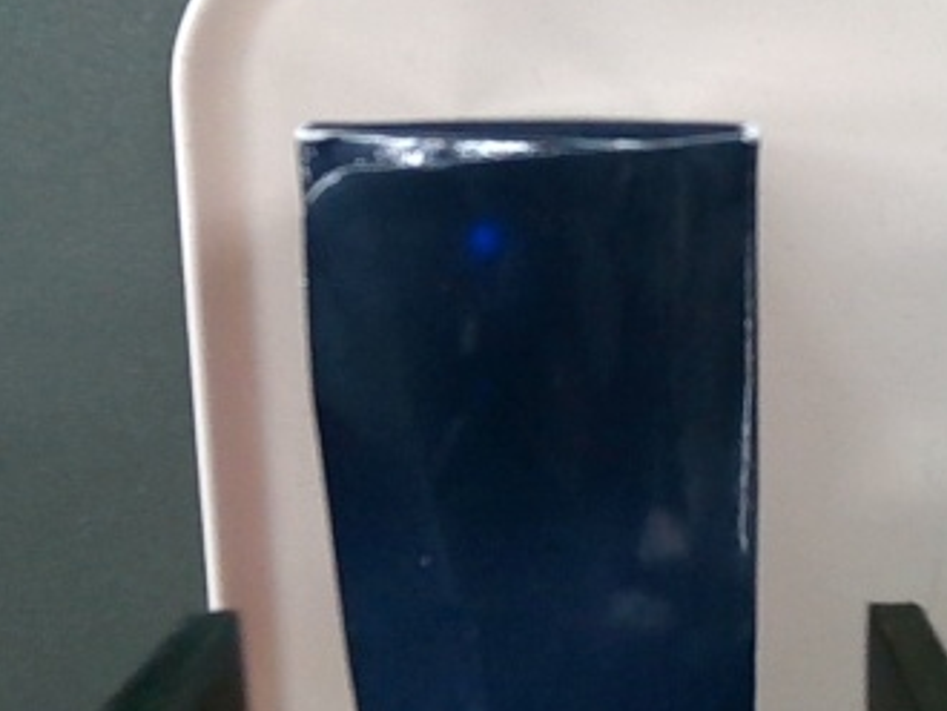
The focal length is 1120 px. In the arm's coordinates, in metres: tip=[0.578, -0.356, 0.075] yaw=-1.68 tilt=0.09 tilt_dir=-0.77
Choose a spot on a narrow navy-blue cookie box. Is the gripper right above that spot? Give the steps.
Narrow navy-blue cookie box: at (535, 285)
Going straight down, the gripper lands at: (545, 612)
Error right in the image ≈ 0.000 m
Error up in the image ≈ 0.049 m
Image right, in the arm's axes = (cos(yaw), sin(yaw)) = (cos(-1.68), sin(-1.68)) = (-0.109, -0.994)
Image up, in the arm's axes = (-sin(yaw), cos(yaw)) = (0.994, -0.109)
Move = error right × image right + error up × image up = 0.000 × (-0.109, -0.994) + 0.049 × (0.994, -0.109) = (0.049, -0.005) m
Target = tip + move = (0.578, -0.356) + (0.049, -0.005) = (0.627, -0.361) m
Distance to move = √(0.049² + (-0.005)²) = 0.049 m
Lined up (within 0.02 m)? 0.049 ≥ 0.02, so no
